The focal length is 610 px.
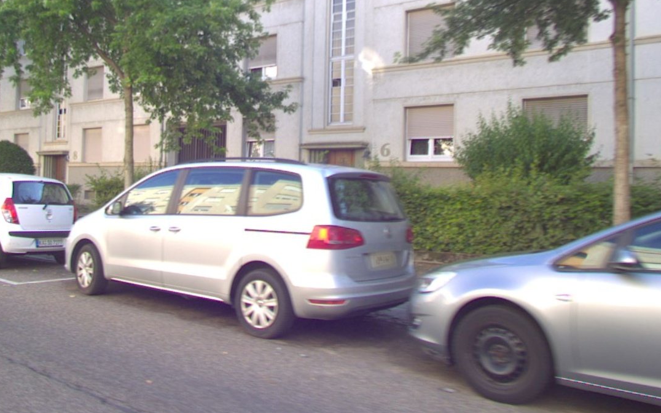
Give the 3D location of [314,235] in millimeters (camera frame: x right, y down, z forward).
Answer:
(-147, 253, 5537)

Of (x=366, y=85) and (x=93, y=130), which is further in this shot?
(x=93, y=130)

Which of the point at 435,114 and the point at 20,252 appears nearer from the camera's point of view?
the point at 20,252

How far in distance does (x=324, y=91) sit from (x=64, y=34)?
9.15 m

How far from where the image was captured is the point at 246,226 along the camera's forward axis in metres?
5.96

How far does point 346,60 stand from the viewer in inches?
837

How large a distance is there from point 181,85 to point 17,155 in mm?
13271

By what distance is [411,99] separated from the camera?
19490 mm

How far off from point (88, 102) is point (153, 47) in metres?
19.0

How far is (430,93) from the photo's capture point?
1910 centimetres

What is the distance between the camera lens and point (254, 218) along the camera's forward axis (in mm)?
5930

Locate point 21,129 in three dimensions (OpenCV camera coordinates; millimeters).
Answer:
(-17285, -4093, 32290)

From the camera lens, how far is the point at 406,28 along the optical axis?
64.2 ft

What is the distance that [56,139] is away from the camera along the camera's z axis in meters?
31.2

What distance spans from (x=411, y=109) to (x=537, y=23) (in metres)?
9.95

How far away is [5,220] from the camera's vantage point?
910cm

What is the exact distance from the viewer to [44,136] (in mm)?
31150

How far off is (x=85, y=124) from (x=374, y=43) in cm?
1621

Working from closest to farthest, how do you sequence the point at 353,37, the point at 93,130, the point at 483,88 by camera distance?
the point at 483,88
the point at 353,37
the point at 93,130

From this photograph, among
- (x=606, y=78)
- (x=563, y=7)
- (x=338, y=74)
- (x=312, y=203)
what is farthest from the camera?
(x=338, y=74)

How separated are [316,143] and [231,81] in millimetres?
6310

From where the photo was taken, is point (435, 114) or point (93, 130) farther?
point (93, 130)

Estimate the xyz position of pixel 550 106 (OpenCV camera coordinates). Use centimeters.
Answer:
(589, -267, 1749)
